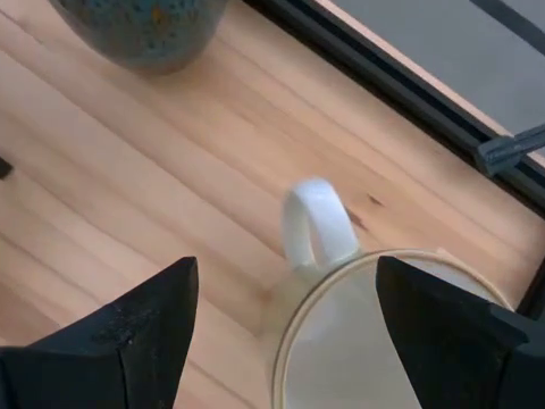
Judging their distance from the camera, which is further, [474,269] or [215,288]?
[474,269]

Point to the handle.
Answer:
(319, 223)

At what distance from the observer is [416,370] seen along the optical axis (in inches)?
3.44

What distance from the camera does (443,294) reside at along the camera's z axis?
0.265ft

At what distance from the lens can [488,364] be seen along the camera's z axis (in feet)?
0.212

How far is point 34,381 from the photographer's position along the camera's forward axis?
0.124ft

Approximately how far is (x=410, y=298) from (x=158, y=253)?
0.182 m

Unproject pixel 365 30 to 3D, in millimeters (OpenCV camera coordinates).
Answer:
(68, -128, 273)

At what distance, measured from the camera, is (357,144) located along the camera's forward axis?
26.5cm

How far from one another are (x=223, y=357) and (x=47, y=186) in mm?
157

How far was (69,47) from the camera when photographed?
245mm

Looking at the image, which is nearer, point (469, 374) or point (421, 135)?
point (469, 374)

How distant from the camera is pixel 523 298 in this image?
0.269 metres

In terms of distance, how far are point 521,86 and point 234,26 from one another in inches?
52.23

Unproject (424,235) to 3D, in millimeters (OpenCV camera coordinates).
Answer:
(106, 22, 264)

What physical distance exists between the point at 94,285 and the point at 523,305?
293 mm

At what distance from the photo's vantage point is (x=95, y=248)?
231 mm

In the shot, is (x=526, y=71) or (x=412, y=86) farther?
(x=526, y=71)
